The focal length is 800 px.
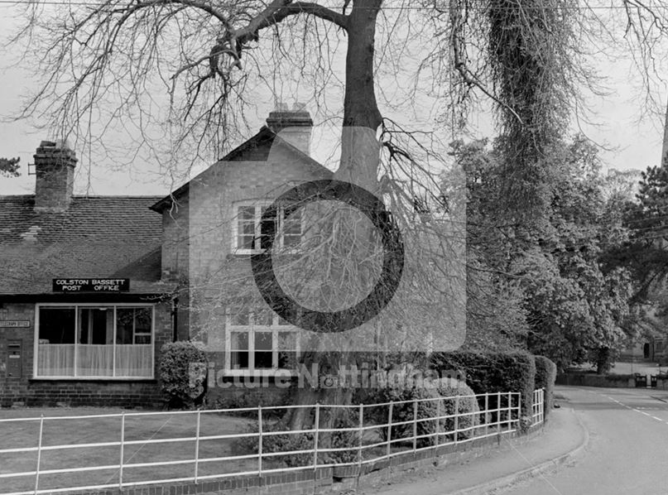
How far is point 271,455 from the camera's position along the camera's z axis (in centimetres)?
1137

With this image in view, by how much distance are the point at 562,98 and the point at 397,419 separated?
6.76 metres

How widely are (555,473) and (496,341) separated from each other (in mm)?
2866

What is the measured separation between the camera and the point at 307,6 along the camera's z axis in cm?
1331

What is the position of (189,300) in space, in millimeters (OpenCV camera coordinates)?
(-3666, 1352, 20155)

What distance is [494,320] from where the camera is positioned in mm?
14307

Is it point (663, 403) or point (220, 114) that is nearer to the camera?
point (220, 114)

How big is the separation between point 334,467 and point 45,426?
7.10 metres

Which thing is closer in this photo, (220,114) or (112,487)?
(112,487)

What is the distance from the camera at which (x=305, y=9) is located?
525 inches

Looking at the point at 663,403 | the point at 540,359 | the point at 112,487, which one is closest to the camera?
the point at 112,487

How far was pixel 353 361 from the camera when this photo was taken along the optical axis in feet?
42.9

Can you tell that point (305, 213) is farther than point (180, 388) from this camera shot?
No

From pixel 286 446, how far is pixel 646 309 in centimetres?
5974

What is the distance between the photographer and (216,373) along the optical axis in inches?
820

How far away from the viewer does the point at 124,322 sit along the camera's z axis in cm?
2105

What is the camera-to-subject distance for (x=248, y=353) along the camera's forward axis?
20.9 meters

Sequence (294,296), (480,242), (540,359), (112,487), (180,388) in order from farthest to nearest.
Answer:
(540,359)
(180,388)
(480,242)
(294,296)
(112,487)

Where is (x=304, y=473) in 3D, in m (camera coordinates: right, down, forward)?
(-0.44, 3.32, 11.65)

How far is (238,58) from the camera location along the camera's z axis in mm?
13027

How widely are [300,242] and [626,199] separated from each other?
3510 cm

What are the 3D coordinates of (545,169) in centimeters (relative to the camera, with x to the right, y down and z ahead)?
(350, -130, 1331)

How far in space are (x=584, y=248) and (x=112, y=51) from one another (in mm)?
32053
